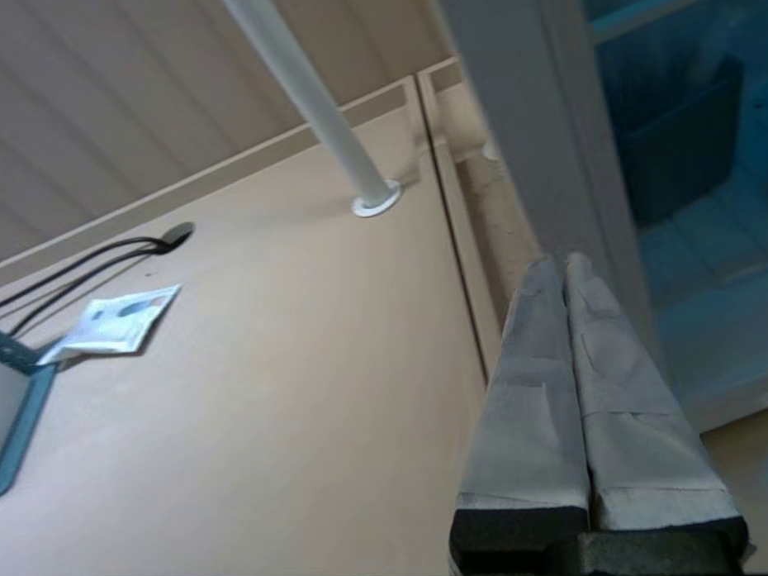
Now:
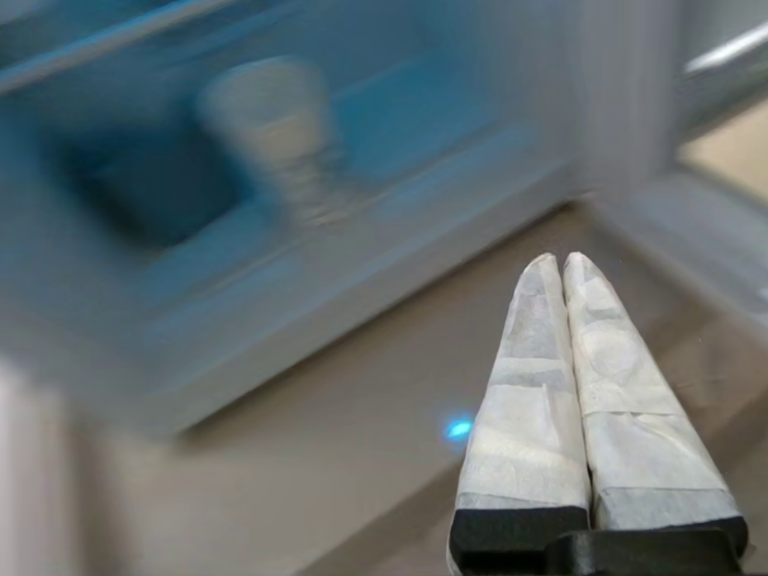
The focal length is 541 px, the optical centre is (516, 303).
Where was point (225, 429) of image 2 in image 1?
[724, 461]
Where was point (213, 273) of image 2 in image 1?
[720, 266]
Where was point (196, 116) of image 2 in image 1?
[735, 71]
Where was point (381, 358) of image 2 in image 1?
out of view
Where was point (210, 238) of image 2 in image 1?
[703, 221]
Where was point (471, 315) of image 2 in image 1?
out of view
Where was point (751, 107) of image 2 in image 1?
out of view
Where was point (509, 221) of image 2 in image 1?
out of view
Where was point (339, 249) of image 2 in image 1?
out of view
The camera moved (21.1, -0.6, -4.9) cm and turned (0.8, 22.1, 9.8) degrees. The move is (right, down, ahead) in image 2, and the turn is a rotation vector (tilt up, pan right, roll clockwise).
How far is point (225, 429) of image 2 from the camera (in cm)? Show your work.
Same point in image 1: (724, 461)
Lens distortion: small
With the camera's turn undone = (724, 461) rotated by (-0.8, -22.1, -9.8) degrees = (529, 439)
Parallax in x = 529 - 225 = 304 px
Pixels from centre = 529 - 516 = 13 px
Depth = (focal length * move right - pixels from centre * move ahead) / parallax = (541 * 21.1 - 13 * (-4.9)) / 304 = (11415.1 - (-63.7)) / 304 = 11478.8 / 304 = 37.8 cm
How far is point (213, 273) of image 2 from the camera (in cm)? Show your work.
Same point in image 1: (720, 266)
Lens distortion: small
With the camera's turn undone = (720, 266) rotated by (-0.8, -22.1, -9.8) degrees = (495, 261)
Parallax in x = 495 - 213 = 282 px
Pixels from centre = 495 - 516 = -21 px
Depth = (focal length * move right - pixels from centre * move ahead) / parallax = (541 * 21.1 - (-21) * (-4.9)) / 282 = (11415.1 - 102.9) / 282 = 11312.2 / 282 = 40.1 cm
